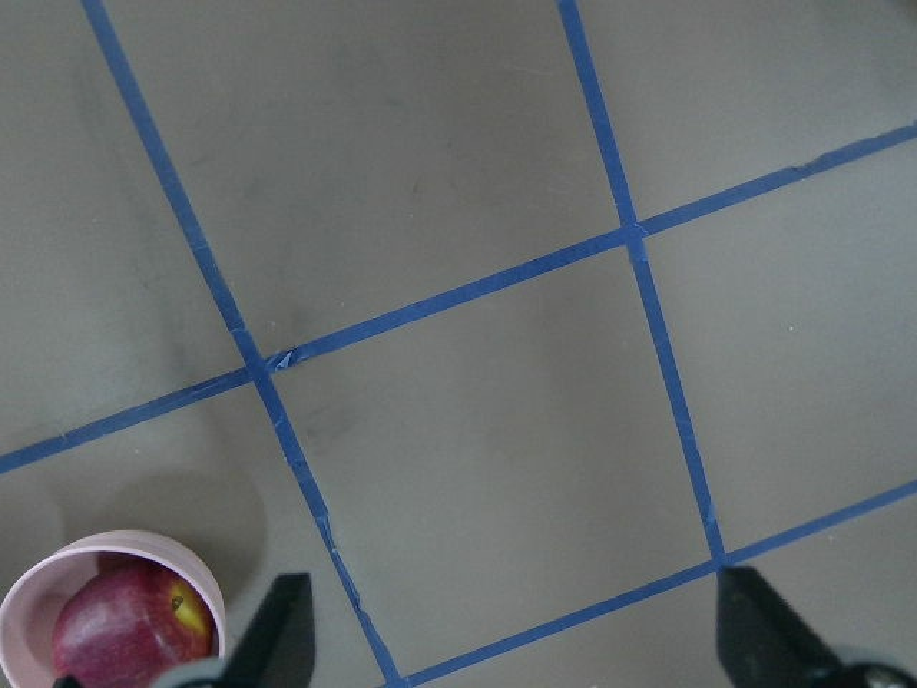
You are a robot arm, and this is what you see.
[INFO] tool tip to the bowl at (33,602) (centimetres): 33.8
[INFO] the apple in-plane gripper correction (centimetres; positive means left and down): +18.5, +10.7
